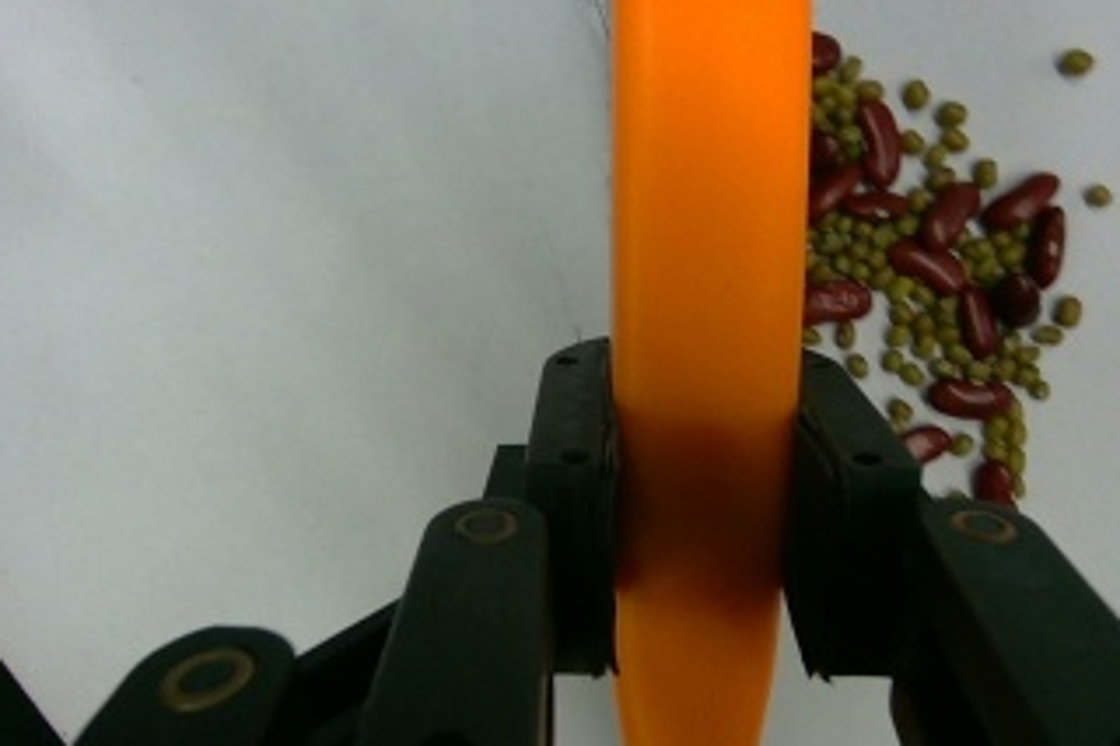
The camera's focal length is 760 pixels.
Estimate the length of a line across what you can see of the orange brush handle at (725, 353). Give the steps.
Real size ≈ 2.0 cm
Edges: (614, 353), (799, 353)
Apparent size = 799 − 614 = 185 px
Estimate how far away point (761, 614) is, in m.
0.086
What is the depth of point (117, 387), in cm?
16.9
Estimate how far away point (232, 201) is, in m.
0.160
